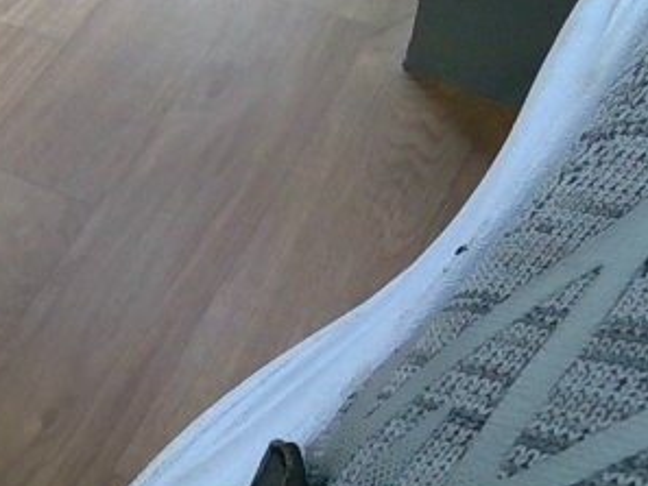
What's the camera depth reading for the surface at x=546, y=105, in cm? 15.4 cm
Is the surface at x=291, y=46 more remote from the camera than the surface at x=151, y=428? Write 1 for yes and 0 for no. 1
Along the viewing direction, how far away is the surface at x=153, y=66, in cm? 70.7 cm
